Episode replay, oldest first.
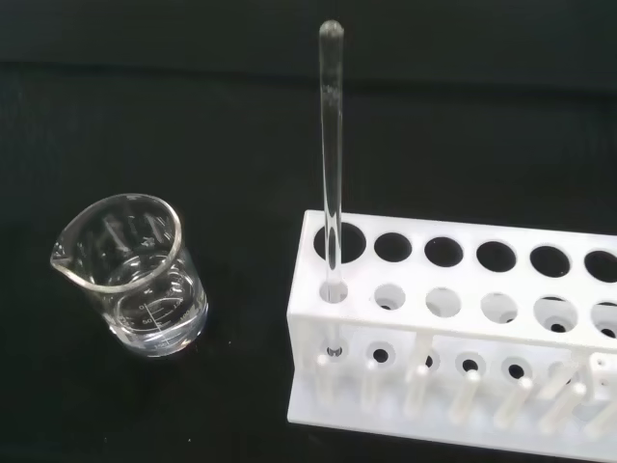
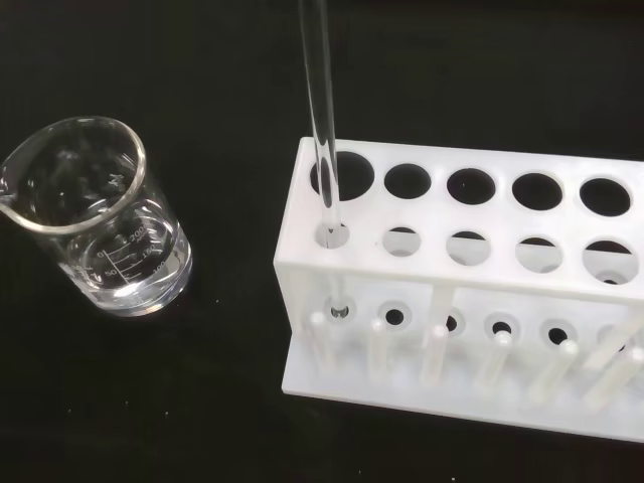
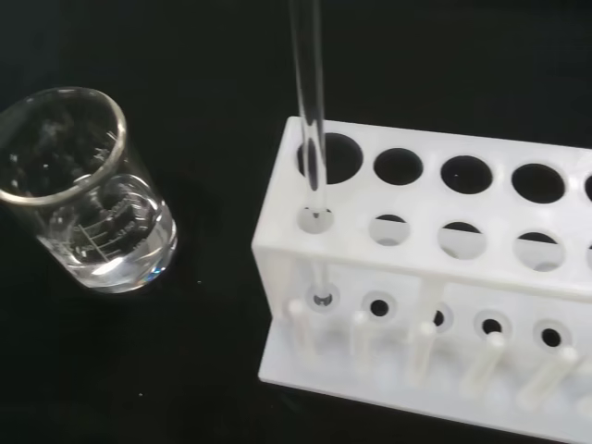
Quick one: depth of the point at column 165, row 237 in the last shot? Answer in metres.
0.314 m

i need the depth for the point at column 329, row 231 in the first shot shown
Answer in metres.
0.288 m

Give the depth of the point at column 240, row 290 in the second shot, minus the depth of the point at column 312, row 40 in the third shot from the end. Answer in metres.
-0.226 m

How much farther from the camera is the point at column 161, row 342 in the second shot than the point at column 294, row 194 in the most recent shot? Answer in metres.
0.103 m

